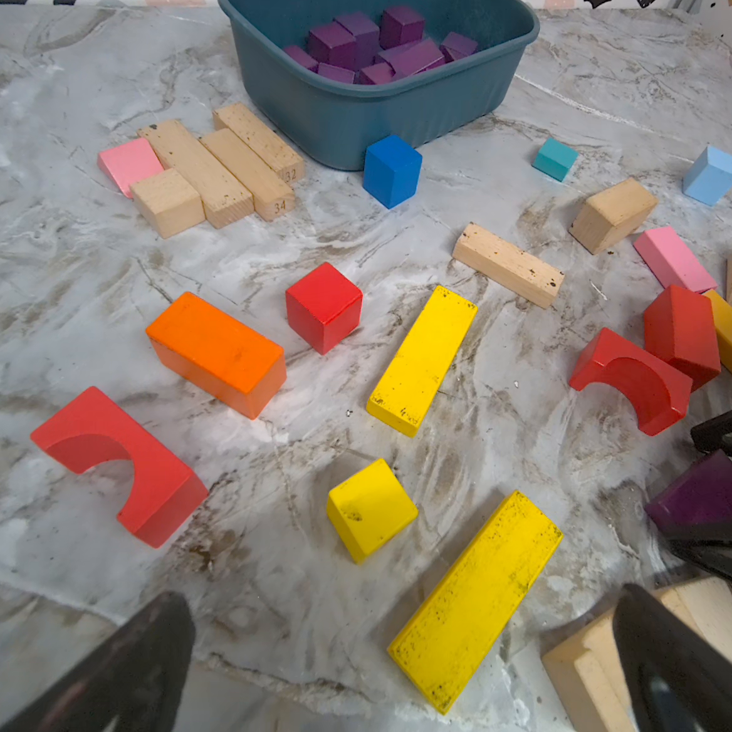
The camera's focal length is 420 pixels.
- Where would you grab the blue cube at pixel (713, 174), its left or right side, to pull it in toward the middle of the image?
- Left
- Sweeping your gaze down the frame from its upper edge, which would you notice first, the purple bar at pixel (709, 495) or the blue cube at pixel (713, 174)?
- The blue cube
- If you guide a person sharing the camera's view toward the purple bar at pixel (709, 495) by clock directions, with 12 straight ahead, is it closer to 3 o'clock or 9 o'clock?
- 3 o'clock
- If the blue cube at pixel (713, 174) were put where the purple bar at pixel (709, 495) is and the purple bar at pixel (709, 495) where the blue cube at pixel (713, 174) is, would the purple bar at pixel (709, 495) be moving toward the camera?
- No
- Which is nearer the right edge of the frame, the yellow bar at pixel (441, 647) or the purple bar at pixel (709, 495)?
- The purple bar
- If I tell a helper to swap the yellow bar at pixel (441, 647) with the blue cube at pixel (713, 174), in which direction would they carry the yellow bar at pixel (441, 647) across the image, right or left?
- Right
